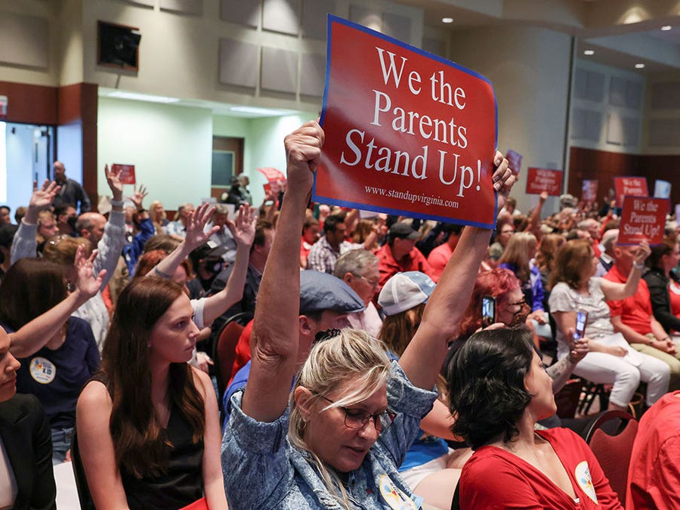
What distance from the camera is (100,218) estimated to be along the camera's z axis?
5.90m

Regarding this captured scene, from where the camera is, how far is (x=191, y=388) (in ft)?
7.36

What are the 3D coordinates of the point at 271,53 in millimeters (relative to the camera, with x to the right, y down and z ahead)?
(-1409, -4179, 14330)

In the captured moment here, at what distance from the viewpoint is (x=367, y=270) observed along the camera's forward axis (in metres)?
3.54

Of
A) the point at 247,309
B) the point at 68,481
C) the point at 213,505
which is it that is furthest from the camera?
the point at 247,309

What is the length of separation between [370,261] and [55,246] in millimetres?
1718

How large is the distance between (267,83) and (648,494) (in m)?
13.1

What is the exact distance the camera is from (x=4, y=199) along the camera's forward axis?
13.2 metres

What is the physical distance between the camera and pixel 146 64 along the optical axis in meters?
12.9

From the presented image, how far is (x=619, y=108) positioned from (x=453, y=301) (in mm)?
22143

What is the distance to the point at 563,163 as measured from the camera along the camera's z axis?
18.3m

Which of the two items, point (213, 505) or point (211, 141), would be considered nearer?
point (213, 505)

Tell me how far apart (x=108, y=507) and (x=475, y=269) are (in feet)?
4.07

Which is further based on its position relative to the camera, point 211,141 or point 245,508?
point 211,141

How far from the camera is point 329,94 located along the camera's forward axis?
1.60 m

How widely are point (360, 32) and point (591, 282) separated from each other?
3.93 meters

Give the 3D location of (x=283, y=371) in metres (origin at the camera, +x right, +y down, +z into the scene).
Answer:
(-0.11, 0.22, 1.30)

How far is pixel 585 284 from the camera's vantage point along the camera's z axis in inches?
195

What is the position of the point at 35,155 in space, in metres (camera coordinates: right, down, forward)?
(-5.84, -1.91, 13.49)

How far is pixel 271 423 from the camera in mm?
1279

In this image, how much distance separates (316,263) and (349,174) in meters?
4.68

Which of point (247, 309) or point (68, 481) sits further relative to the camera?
point (247, 309)

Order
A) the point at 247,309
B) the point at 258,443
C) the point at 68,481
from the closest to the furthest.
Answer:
1. the point at 258,443
2. the point at 68,481
3. the point at 247,309
